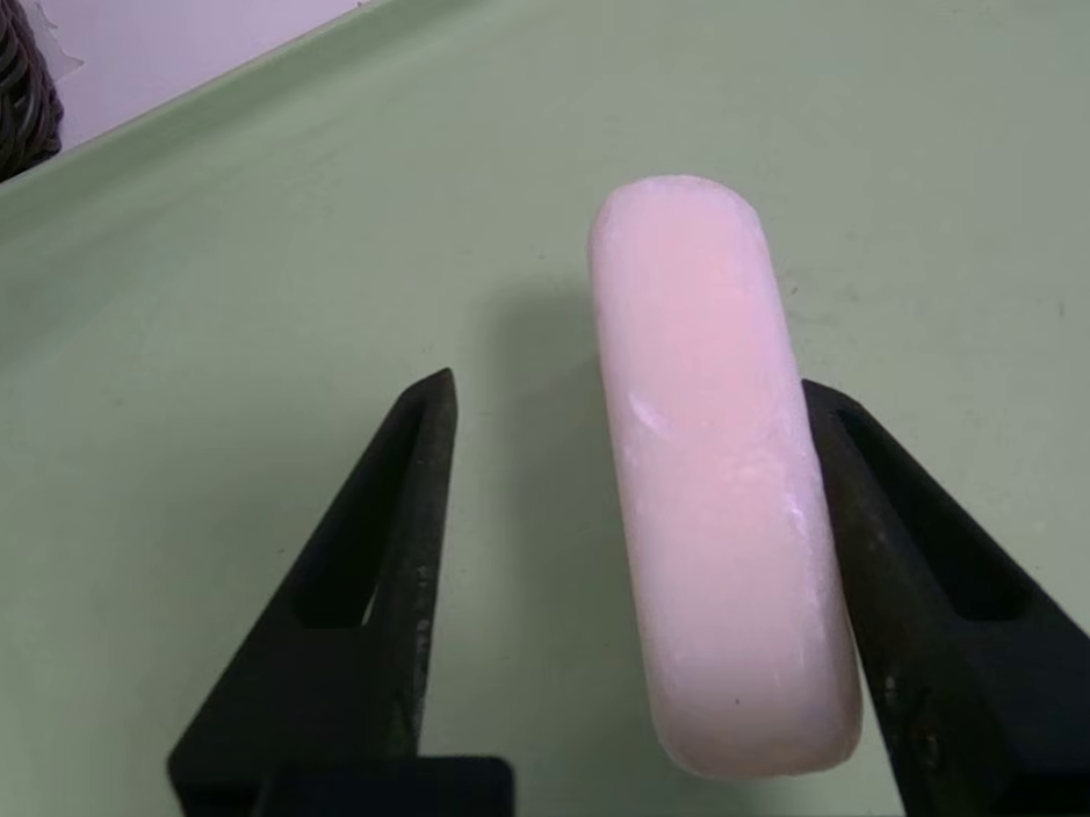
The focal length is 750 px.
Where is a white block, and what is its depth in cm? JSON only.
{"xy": [726, 486], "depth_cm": 9.5}
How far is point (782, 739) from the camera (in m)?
0.088
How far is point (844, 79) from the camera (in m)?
0.181
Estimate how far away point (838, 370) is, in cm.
16.1
